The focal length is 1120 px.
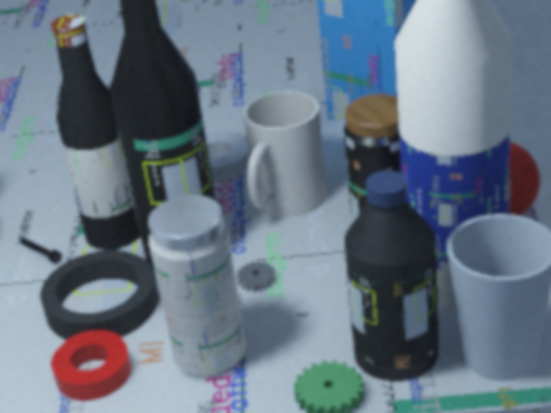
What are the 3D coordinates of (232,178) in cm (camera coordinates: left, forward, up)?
(4.5, 116.3, 2.9)

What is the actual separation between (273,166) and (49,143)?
326 millimetres

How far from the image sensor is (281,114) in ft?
3.64

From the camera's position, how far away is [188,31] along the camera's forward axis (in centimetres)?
146.7

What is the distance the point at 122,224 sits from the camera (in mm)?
1069

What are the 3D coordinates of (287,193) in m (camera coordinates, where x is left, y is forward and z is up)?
(-0.011, 1.080, 0.012)

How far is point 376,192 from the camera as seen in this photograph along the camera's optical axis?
818 mm

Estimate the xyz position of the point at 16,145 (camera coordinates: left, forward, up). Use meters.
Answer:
(0.297, 1.267, 0.070)

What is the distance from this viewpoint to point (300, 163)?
106.3 cm

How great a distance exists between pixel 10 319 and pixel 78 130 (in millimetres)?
183

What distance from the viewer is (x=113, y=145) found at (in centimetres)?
102.3

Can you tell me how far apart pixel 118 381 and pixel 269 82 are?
521mm

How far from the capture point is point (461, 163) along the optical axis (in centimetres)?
87.7

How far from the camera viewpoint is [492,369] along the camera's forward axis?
878 mm

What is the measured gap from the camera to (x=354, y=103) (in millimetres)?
1035

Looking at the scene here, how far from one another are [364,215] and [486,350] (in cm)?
14.4
